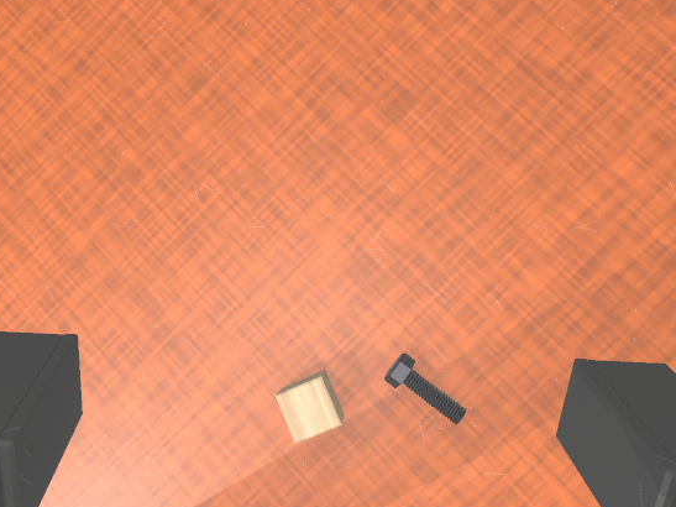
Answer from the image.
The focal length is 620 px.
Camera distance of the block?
0.374 m.

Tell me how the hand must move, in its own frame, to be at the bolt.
0.082 m right, 0.171 m down, 0.244 m forward.

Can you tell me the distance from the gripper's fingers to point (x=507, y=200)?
0.336 m.

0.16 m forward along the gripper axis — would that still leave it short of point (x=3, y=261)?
Yes.

